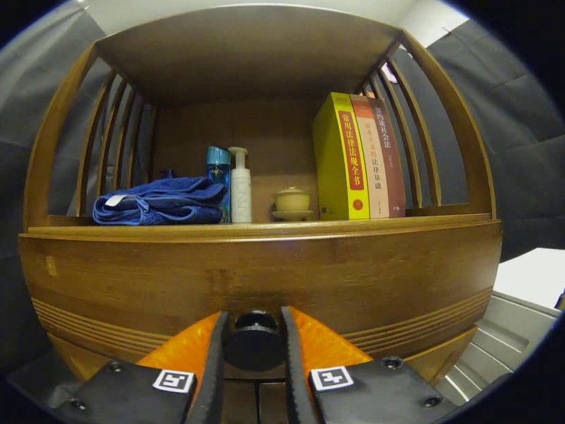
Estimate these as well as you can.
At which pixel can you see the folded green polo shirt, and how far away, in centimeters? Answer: No folded green polo shirt in view, so I can't say.
camera to the small lidded cup distance pls Answer: approx. 46.7 centimeters
Quick one: depth of pixel [285, 129]? Answer: approx. 57.0 centimeters
Let me know the depth of pixel [133, 239]. Answer: approx. 14.5 centimeters
Under 54 centimeters from the camera, the folded blue towel? Write 1 for yes and 0 for no. Answer: 1
